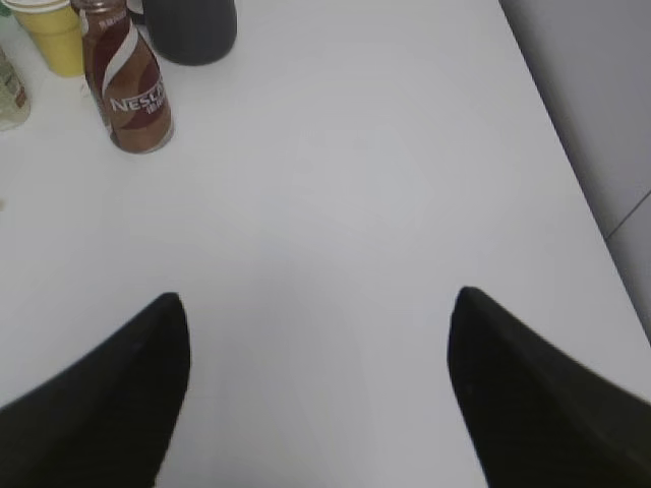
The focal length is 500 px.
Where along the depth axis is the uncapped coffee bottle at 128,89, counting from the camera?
approx. 389 millimetres
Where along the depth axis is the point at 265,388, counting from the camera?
approx. 334 millimetres
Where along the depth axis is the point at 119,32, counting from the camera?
approx. 361 millimetres
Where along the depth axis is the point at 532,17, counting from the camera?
approx. 572 millimetres
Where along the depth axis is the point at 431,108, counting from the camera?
approx. 485 millimetres
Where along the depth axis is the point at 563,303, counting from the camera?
approx. 381 millimetres
